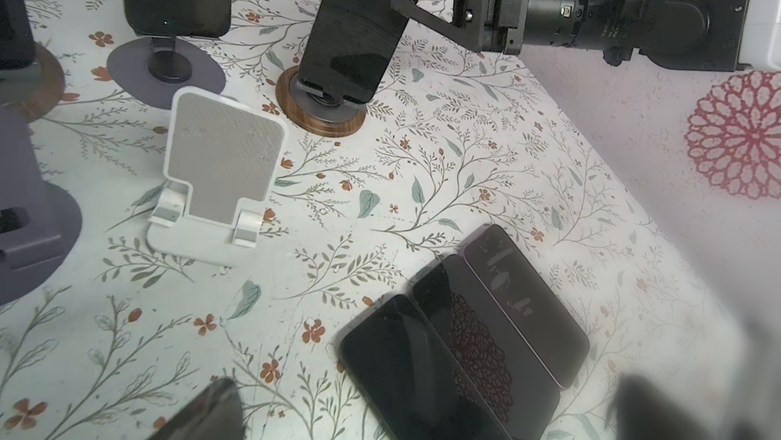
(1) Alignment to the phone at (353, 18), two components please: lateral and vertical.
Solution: left 6.3 cm, up 4.2 cm
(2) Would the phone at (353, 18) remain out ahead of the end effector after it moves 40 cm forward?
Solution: no
